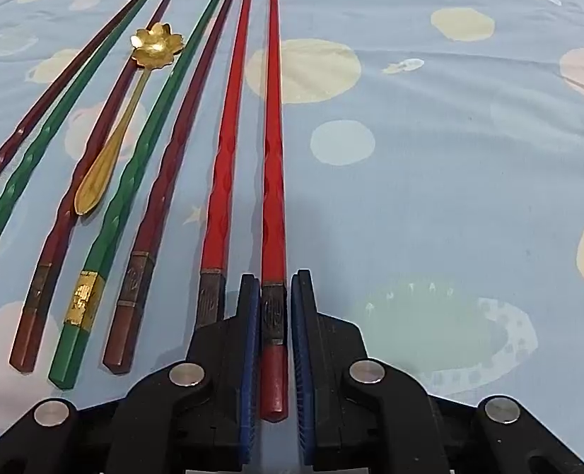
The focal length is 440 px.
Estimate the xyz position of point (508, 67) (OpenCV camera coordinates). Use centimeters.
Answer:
(10.4, -7.7, 17.8)

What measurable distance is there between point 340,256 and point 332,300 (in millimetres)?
15

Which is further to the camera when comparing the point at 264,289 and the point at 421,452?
the point at 264,289

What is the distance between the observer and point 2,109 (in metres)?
0.20

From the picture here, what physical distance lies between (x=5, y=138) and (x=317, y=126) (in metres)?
0.16

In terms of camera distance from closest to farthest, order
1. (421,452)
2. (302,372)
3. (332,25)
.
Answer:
(421,452) → (302,372) → (332,25)

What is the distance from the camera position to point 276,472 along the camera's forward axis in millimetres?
104

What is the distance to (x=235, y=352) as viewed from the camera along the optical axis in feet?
0.28

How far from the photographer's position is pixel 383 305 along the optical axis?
12.8 centimetres

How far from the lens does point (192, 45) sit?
0.21 metres

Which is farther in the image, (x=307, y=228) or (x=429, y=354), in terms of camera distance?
(x=307, y=228)

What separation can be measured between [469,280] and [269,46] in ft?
0.48

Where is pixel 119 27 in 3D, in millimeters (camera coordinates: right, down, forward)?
(-106, -126, 232)

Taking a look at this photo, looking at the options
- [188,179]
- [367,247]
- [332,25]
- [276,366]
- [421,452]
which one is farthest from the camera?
[332,25]

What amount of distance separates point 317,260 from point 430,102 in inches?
3.40

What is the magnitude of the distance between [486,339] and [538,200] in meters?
0.06

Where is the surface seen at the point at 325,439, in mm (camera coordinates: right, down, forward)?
(6, 33, 65)

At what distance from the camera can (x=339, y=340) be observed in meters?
0.09

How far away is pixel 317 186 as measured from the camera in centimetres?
15.4

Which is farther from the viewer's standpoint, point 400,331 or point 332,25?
point 332,25

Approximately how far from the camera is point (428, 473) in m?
0.05

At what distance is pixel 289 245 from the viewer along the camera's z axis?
0.14m

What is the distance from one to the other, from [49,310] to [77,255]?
0.92 inches
